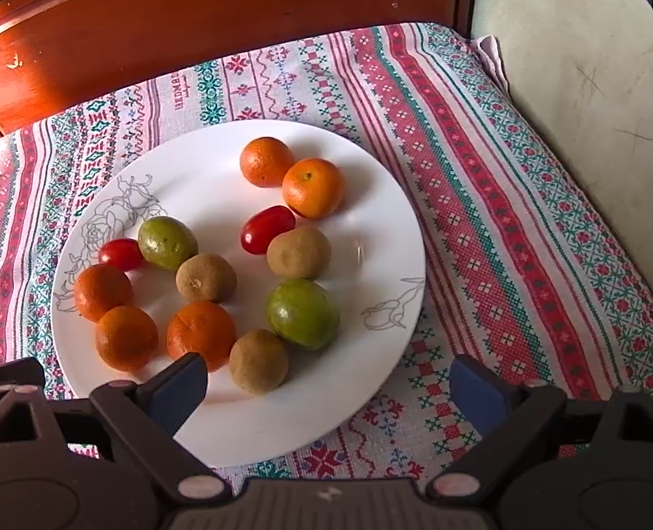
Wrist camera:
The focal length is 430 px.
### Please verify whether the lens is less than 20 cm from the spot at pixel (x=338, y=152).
no

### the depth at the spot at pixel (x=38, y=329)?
21.8 cm

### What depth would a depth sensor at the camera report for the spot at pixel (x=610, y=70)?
18.4 cm

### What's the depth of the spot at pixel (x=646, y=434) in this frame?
6.6 cm

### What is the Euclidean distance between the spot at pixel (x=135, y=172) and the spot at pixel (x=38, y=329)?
11.6 cm

